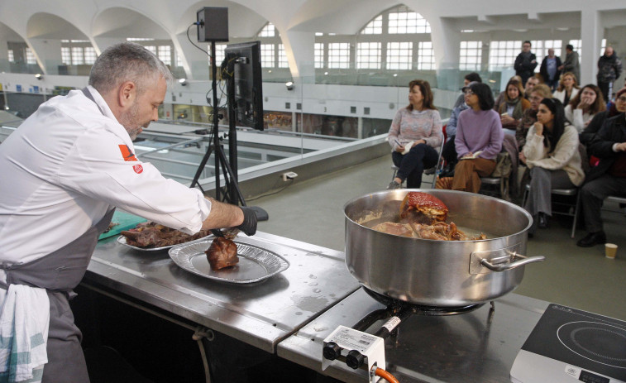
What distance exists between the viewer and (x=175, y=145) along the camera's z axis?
211 inches

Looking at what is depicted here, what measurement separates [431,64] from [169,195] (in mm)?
11299

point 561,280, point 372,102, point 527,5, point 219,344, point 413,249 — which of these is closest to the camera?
point 413,249

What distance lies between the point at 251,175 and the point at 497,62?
20.3 m

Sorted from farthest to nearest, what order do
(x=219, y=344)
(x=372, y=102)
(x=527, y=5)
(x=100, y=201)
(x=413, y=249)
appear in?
(x=527, y=5) > (x=372, y=102) > (x=219, y=344) > (x=100, y=201) > (x=413, y=249)

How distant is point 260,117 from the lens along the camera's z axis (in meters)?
3.93

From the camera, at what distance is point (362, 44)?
2425cm

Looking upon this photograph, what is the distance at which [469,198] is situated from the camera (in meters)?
1.74

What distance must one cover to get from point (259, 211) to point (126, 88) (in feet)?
2.34

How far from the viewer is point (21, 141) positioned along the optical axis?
142 cm

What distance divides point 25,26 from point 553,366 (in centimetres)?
2565

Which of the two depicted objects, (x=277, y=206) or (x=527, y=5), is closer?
(x=277, y=206)

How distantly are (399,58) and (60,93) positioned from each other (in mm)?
20162

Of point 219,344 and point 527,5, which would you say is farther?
point 527,5

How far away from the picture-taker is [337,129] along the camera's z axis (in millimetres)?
7695

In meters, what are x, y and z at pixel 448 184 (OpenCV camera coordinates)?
(1.40, -0.08, 5.15)

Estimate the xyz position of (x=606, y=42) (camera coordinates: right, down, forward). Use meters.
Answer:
(8.56, -4.34, 14.58)

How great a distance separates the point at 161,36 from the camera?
23.8 m

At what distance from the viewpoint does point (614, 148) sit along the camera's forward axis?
430 centimetres

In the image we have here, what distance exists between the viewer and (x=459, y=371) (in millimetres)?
1279

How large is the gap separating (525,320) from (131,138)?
1427 millimetres

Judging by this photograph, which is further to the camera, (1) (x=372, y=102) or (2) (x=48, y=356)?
(1) (x=372, y=102)

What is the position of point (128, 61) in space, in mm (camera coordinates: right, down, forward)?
(-571, -402, 1548)
